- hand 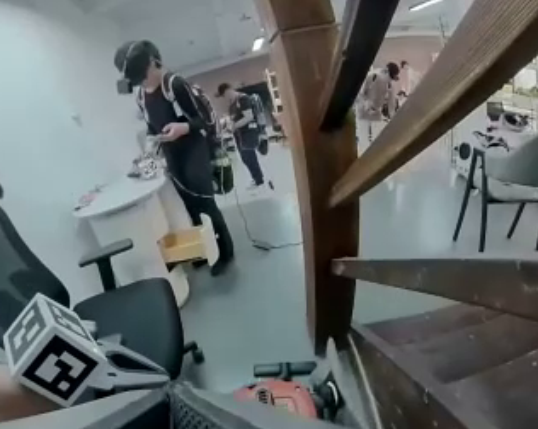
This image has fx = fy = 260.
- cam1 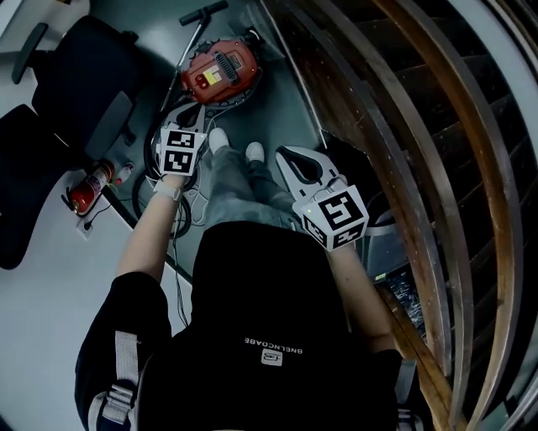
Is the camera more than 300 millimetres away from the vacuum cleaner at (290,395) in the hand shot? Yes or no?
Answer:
yes
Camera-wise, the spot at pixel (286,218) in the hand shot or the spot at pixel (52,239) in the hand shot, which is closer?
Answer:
spot at pixel (52,239) in the hand shot
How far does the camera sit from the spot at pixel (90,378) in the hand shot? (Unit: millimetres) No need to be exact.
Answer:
165
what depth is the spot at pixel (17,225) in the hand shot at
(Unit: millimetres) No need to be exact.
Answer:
802
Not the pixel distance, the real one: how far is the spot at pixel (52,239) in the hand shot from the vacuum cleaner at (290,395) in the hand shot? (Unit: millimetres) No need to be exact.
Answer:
1321
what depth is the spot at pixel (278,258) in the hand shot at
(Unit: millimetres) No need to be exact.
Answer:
1890
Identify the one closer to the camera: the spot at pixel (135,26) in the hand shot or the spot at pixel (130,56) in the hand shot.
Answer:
spot at pixel (130,56) in the hand shot
